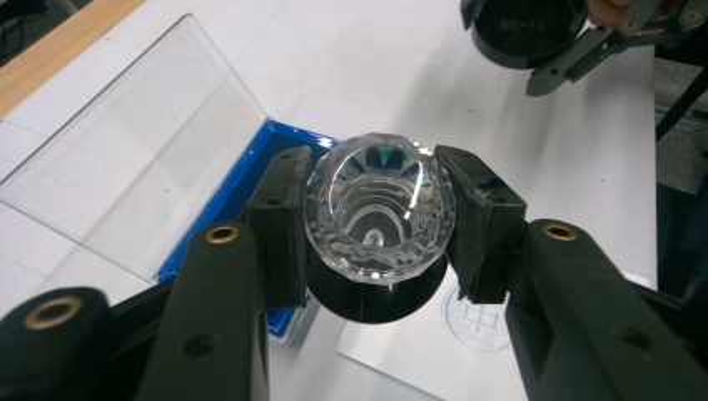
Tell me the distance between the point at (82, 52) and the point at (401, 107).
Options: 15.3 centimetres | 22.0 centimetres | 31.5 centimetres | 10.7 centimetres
31.5 centimetres
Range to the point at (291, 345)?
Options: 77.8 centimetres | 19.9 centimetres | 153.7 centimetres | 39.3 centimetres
19.9 centimetres
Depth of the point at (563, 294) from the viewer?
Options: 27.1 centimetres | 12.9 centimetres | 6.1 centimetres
6.1 centimetres
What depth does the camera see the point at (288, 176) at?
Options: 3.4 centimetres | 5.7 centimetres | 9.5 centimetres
9.5 centimetres
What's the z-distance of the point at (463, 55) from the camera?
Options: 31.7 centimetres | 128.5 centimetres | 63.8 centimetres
31.7 centimetres
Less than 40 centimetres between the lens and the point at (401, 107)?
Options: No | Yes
Yes
